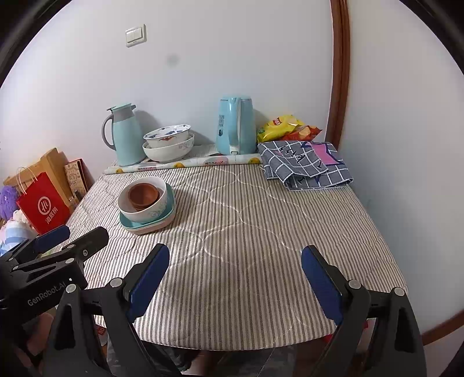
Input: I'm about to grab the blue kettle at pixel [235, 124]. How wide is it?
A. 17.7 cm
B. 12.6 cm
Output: B
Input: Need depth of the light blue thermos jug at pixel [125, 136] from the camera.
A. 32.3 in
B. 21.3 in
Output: B
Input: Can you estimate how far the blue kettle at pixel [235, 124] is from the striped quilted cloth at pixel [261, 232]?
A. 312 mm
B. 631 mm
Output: A
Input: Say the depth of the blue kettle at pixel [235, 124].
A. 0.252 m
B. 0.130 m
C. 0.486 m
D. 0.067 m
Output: C
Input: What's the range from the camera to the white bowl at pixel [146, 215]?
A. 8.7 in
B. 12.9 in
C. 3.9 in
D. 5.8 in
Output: B
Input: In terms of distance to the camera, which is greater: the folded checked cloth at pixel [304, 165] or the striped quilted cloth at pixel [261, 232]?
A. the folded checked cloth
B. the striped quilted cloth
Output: A
